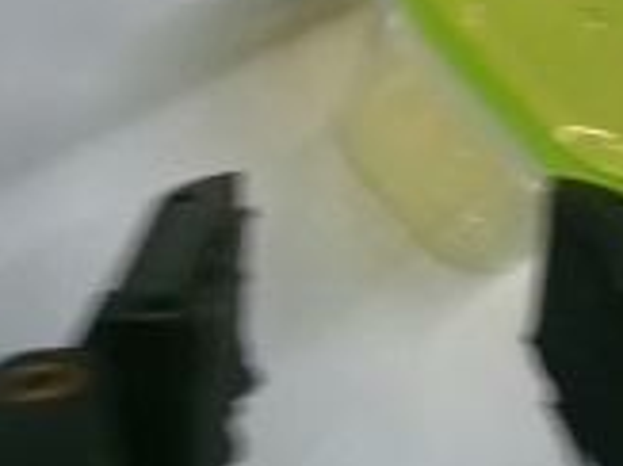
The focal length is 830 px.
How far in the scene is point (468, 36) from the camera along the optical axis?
164 millimetres

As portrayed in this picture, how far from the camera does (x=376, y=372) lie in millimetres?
193

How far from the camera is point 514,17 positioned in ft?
0.583

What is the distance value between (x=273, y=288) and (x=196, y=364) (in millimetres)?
115

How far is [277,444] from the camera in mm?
176

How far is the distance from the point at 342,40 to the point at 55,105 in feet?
0.283

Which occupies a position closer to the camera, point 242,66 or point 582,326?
point 582,326

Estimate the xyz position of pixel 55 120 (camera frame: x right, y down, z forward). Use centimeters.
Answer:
(-5.8, -2.6, 18.9)

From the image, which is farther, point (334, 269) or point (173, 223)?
point (334, 269)

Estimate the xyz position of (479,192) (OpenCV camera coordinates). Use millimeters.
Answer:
(41, -10, 202)

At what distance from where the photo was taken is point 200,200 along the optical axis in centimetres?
10.0

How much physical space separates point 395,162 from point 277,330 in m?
0.056

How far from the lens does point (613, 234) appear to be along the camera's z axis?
8.8 centimetres

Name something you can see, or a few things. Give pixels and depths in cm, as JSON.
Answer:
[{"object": "tub", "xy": [552, 47], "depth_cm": 17.8}]

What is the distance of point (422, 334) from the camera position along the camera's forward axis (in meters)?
0.202

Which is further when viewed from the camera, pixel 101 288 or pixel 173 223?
pixel 101 288

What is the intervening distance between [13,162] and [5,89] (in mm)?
19

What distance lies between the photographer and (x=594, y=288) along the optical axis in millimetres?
85
